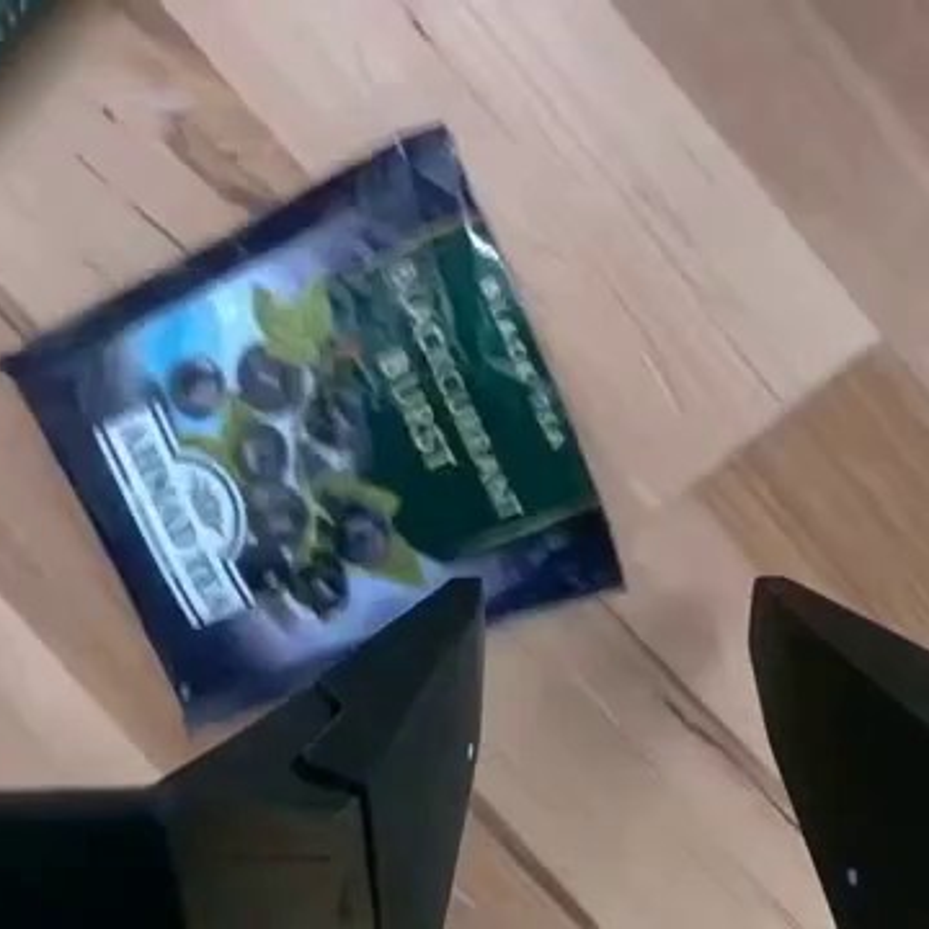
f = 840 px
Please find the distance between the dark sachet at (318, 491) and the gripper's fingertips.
51 mm
